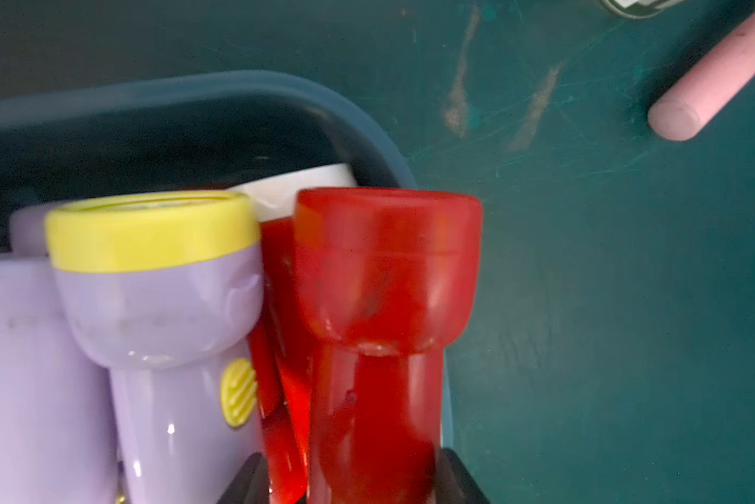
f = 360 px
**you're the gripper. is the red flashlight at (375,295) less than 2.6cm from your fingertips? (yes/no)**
no

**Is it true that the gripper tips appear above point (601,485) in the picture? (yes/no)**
yes

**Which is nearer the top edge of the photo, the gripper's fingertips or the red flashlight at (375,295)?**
the red flashlight at (375,295)

